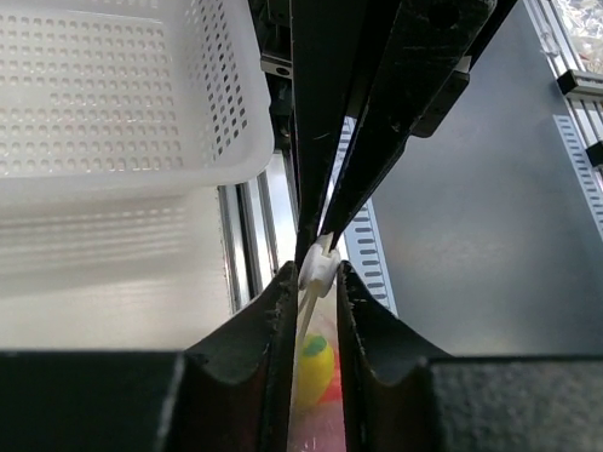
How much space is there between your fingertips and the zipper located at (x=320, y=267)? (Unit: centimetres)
1.0 cm.
